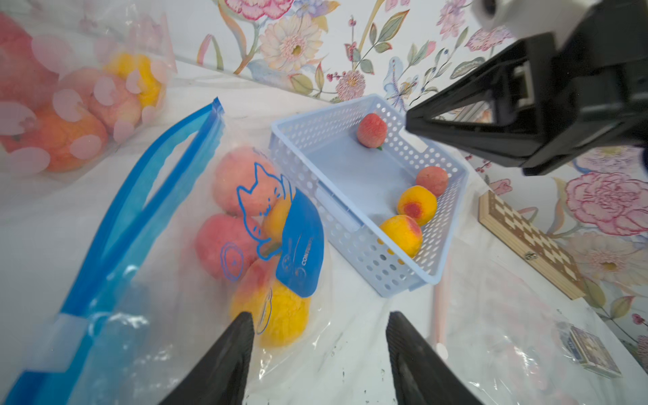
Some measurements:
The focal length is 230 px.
1. displacement to the bag at (88, 65), fingertip origin, gripper axes
Answer in mm. Answer in a sentence.
The displacement from the fingertips to the bag at (88, 65) in the end-effector frame is 217 mm to the left, 96 mm up and 179 mm forward.
2. The blue basket at (354, 180) sits on which side of the fingers, left or right? Answer in a sentence.
To center on the blue basket at (354, 180), the arm must translate right.
3. how far to the peach at (417, 201) from the fingertips
Answer in mm. Answer in a sentence.
Right now, the peach at (417, 201) is 318 mm from the gripper tips.
4. what's the forward distance to the blue basket at (354, 180) from the fingertips along the approach axis
Answer in mm. Answer in a sentence.
Looking down the gripper's axis, the fingertips are behind the blue basket at (354, 180) by 317 mm.
